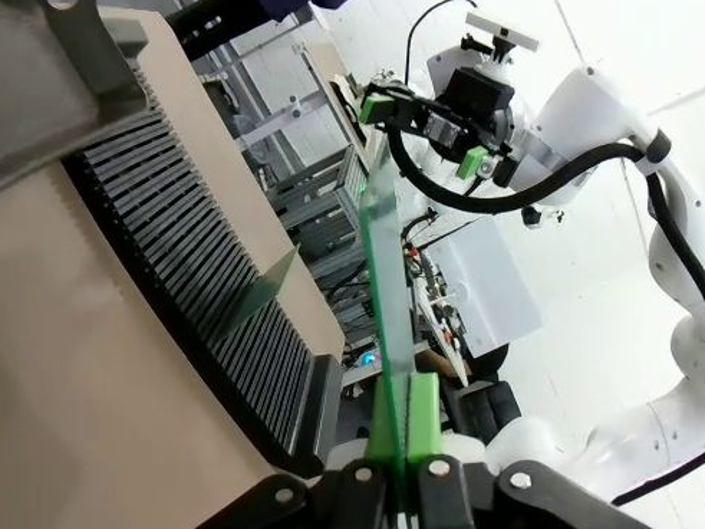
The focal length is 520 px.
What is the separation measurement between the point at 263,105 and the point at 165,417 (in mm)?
3667

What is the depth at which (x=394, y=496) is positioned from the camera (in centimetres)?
11.4

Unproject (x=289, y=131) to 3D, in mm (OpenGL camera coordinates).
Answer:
(-493, 1033, -3947)

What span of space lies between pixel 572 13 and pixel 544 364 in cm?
272.1

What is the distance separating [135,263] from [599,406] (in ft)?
12.31

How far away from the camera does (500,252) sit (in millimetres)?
2608

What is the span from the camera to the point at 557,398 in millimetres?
3678

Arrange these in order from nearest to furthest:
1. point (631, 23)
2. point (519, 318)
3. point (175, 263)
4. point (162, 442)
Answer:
point (162, 442)
point (175, 263)
point (519, 318)
point (631, 23)

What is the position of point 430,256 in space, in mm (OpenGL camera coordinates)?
(412, 42, -2749)

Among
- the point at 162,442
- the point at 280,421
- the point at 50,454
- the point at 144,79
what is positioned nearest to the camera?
the point at 50,454

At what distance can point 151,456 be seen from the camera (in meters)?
0.34

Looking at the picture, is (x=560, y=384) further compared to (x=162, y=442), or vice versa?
(x=560, y=384)

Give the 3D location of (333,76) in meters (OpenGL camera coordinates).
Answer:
(-0.086, 0.850, -2.262)

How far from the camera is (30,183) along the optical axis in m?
0.33

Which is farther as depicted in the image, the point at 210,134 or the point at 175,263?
the point at 210,134

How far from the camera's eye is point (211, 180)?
2.046 feet

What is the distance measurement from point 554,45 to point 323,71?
2163 mm

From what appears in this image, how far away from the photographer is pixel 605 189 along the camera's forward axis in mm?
3734

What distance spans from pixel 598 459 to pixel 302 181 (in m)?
2.58

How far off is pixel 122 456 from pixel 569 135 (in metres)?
0.54

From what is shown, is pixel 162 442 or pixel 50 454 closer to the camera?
pixel 50 454

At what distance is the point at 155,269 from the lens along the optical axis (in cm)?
41.2

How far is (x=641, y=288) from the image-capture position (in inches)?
155.44
